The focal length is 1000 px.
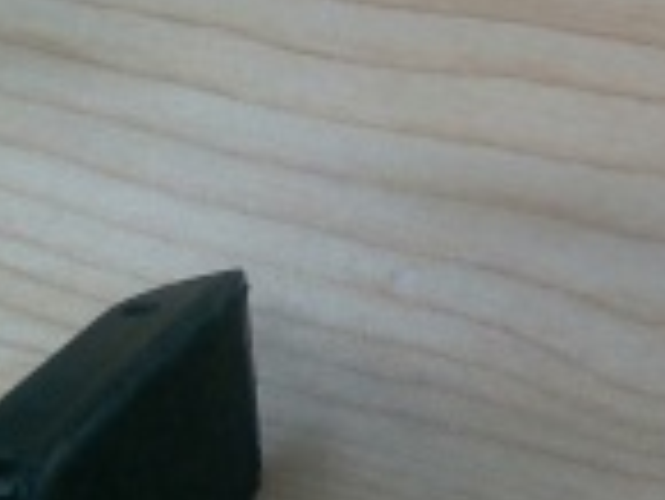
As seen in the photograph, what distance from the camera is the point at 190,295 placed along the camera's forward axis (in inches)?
3.42

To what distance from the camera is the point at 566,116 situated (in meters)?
0.121

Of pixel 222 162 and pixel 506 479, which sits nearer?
pixel 506 479

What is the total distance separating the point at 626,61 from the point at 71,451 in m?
0.086

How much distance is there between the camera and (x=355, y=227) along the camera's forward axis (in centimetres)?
11.9

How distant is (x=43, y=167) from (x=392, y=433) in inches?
2.22

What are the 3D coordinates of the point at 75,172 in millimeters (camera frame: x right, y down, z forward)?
(-30, -9, 131)

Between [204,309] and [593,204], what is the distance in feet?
0.167

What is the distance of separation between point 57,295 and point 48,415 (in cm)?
5.4

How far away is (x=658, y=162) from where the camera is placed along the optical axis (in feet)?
0.376

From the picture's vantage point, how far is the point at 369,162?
4.84 inches

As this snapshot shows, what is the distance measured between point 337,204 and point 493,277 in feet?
0.069

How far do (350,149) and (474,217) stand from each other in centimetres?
1.8

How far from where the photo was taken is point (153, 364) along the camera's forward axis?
0.250ft

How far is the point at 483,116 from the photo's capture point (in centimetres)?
12.3

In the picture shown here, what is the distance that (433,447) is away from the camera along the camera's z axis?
10.4cm

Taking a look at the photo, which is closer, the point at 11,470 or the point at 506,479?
the point at 11,470

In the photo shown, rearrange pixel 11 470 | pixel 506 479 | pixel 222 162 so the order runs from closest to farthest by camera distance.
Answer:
1. pixel 11 470
2. pixel 506 479
3. pixel 222 162

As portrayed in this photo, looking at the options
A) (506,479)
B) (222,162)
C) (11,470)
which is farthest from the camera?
(222,162)

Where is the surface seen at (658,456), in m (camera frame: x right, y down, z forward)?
(0.033, 0.021, 0.098)

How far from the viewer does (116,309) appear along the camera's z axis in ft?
0.283

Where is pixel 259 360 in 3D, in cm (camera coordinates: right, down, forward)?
(-0.7, 1.2, 11.3)

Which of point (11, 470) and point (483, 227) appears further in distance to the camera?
point (483, 227)
